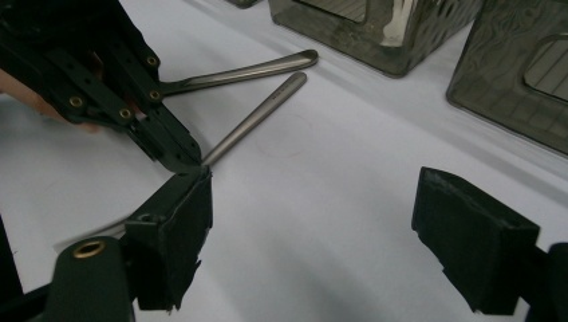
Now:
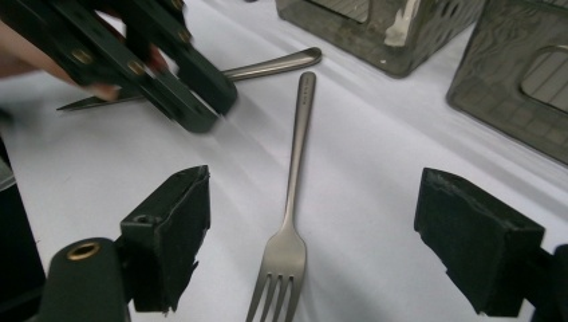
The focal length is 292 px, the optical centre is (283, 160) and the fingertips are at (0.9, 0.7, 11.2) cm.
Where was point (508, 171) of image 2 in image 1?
[514, 165]
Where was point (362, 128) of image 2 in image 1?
[362, 126]
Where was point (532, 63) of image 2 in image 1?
[535, 54]
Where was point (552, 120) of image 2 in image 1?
[556, 111]
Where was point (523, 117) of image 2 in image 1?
[525, 111]
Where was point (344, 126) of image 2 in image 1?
[344, 125]
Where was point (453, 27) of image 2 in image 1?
[448, 28]
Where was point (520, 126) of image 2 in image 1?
[523, 121]
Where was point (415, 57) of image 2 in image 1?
[413, 56]
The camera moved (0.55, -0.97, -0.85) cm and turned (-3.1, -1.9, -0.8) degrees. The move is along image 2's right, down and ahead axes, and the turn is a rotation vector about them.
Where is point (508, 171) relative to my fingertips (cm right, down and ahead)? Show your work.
Match in image 1: (514, 165)
Lens distortion: small
Corrected for the turn = (514, 165) rotated by (3.1, 1.9, 0.8) degrees = (530, 152)
Parallax in x = 530 - 508 = 22 px
Pixels from centre = 530 - 283 = 247 px
Depth = (focal length · move right - pixels from centre · move ahead) / parallax = (292 · 0.55 - 247 · (-0.85)) / 22 = (160.6 - (-209.95)) / 22 = 370.55 / 22 = 16.8 cm
Right of the camera = (x - centre x) · depth / focal length = (508 - 283) · 16.8 / 292 = 12.9 cm
Down from the camera = (y - centre y) · depth / focal length = (171 - 160) · 16.8 / 292 = 0.6 cm
From the fingertips = (right, down, depth) - fingertips = (12.9, 0.6, 16.8) - (0.9, 0.7, 11.2) = (12.0, -0.1, 5.6) cm
If I closed now, would that point be between the fingertips? no
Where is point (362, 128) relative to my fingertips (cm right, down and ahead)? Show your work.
Match in image 1: (362, 126)
Lens distortion: small
Corrected for the turn = (362, 126) rotated by (3.1, 1.9, 0.8) degrees = (374, 111)
Parallax in y = 111 - 128 = -17 px
Pixels from centre = 111 - 160 = -49 px
Depth = (focal length · move down - pixels from centre · move ahead) / parallax = (292 · (-0.97) - (-49) · (-0.85)) / (-17) = (-283.24 - 41.65) / (-17) = -324.89 / (-17) = 19.1 cm
Right of the camera = (x - centre x) · depth / focal length = (362 - 283) · 19.1 / 292 = 5.2 cm
Down from the camera = (y - centre y) · depth / focal length = (128 - 160) · 19.1 / 292 = -2.1 cm
From the fingertips = (right, down, depth) - fingertips = (5.2, -2.1, 19.1) - (0.9, 0.7, 11.2) = (4.3, -2.8, 7.9) cm
If I closed now, would that point be between the fingertips? no
